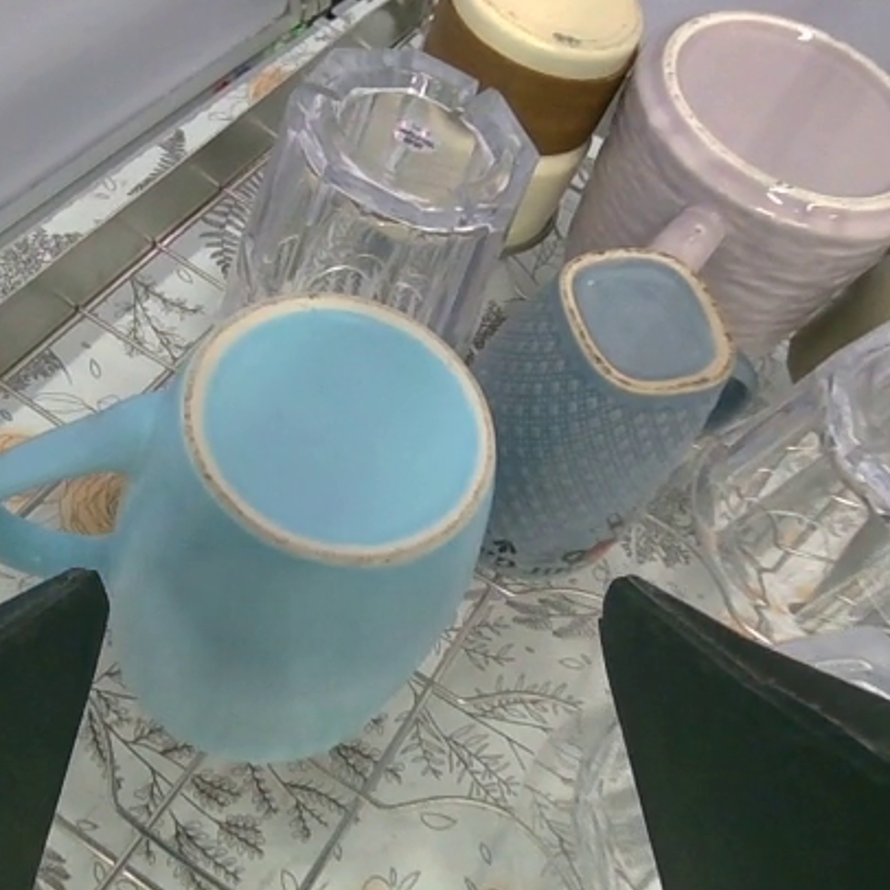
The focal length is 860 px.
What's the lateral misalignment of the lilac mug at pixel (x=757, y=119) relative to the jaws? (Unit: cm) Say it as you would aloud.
Right by thirteen centimetres
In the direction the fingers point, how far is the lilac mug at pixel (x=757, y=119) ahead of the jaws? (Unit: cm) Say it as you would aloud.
Seventeen centimetres
